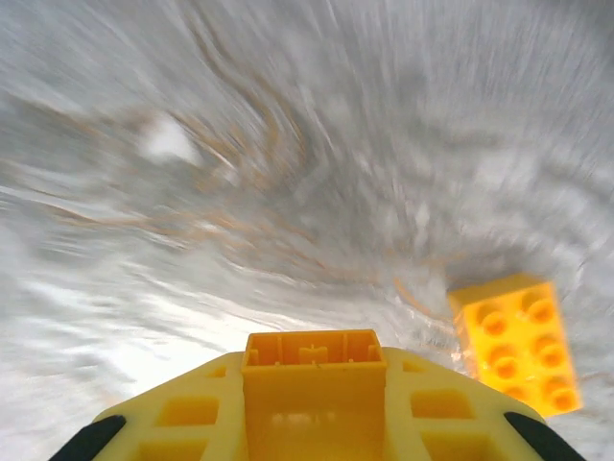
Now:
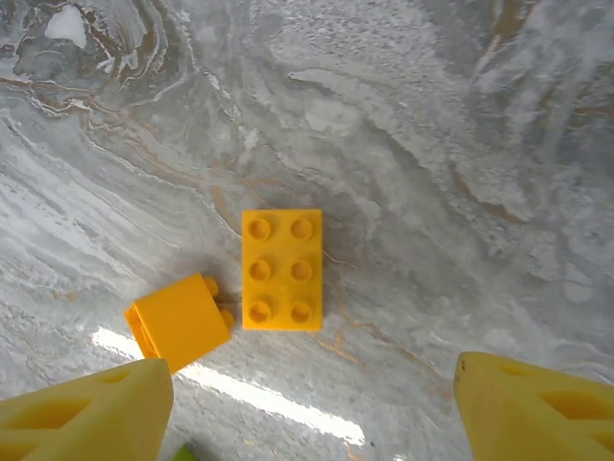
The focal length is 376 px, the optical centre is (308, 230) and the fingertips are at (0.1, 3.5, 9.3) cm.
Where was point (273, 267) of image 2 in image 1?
[516, 358]
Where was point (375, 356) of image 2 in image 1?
[611, 404]
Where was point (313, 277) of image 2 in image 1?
[562, 357]
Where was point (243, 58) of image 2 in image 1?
[388, 126]
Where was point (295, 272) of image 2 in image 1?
[542, 356]
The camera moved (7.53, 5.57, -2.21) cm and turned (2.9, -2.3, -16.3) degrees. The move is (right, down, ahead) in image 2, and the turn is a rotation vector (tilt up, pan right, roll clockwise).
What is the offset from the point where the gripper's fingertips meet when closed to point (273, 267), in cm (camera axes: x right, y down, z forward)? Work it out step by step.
In image 1: (516, 358)
Lens distortion: small
Without the rotation = (516, 358) rotated by (-2.9, 2.3, 16.3) degrees = (492, 441)
Disparity in x = 492 - 273 = 219 px
Pixels from centre = 492 - 308 = 184 px
Depth = (focal length * move right - pixels from centre * move ahead) / disparity = (376 * 7.53 - 184 * (-2.21)) / 219 = (2831.28 - (-406.64)) / 219 = 3237.92 / 219 = 14.8 cm
Right of the camera = (x - centre x) * depth / focal length = (273 - 308) * 14.8 / 376 = -1.4 cm
Down from the camera = (y - centre y) * depth / focal length = (267 - 230) * 14.8 / 376 = 1.5 cm
From the fingertips = (right, down, depth) - fingertips = (-1.4, 1.5, 14.8) - (0.1, 3.5, 9.3) = (-1.5, -2.0, 5.5) cm
Between the fingers? no
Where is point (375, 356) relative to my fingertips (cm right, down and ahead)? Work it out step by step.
In image 1: (611, 404)
Lens distortion: small
Without the rotation = (611, 404) rotated by (-2.9, 2.3, 16.3) degrees = (578, 520)
Disparity in x = 578 - 375 = 203 px
Pixels from centre = 578 - 308 = 270 px
Depth = (focal length * move right - pixels from centre * move ahead) / disparity = (376 * 7.53 - 270 * (-2.21)) / 203 = (2831.28 - (-596.7)) / 203 = 3427.98 / 203 = 16.9 cm
Right of the camera = (x - centre x) * depth / focal length = (375 - 308) * 16.9 / 376 = 3.0 cm
Down from the camera = (y - centre y) * depth / focal length = (356 - 230) * 16.9 / 376 = 5.7 cm
From the fingertips = (right, down, depth) - fingertips = (3.0, 5.7, 16.9) - (0.1, 3.5, 9.3) = (2.9, 2.2, 7.6) cm
Between the fingers? no
